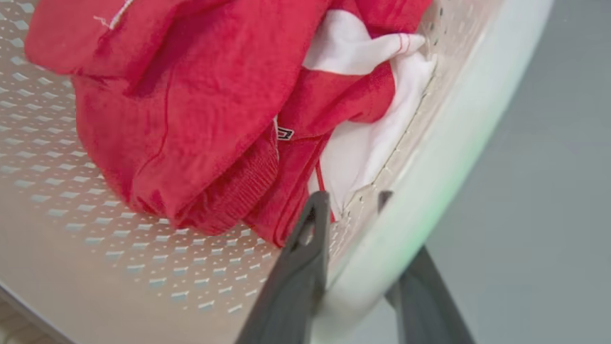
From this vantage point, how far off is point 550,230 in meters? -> 0.228 m.
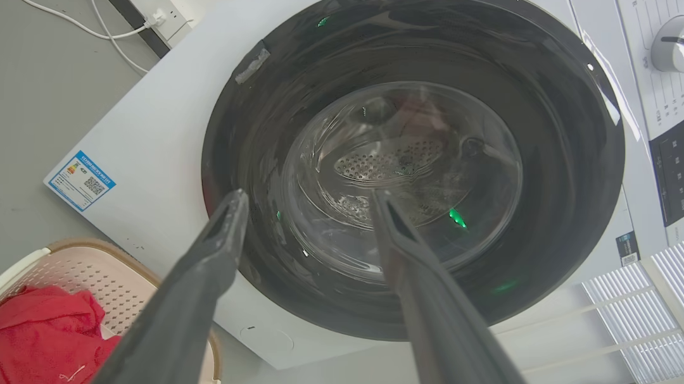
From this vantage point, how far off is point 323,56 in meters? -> 0.312 m.
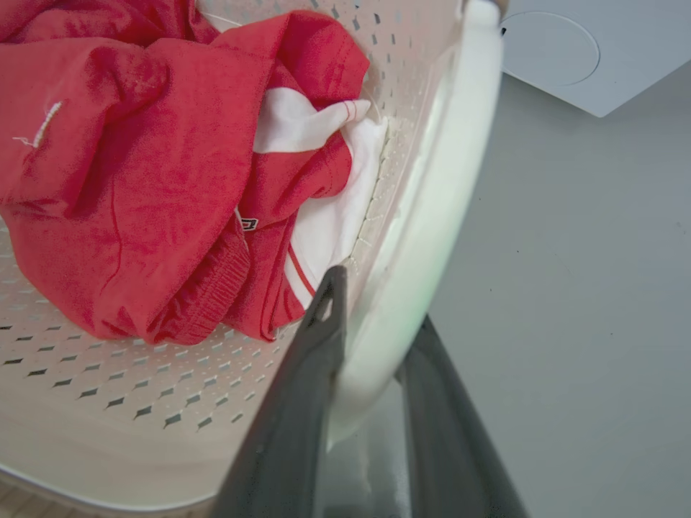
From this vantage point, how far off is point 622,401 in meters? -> 0.430 m.
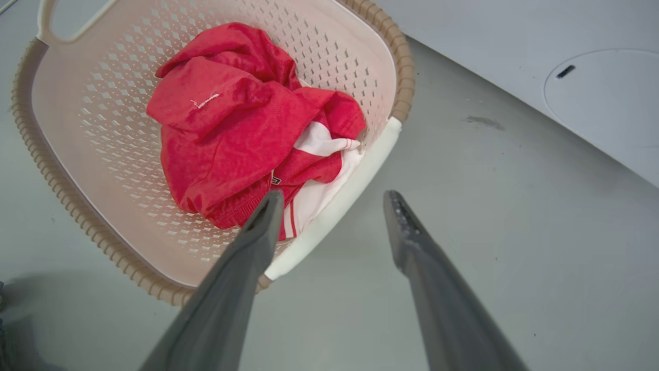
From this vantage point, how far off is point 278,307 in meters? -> 0.292 m.
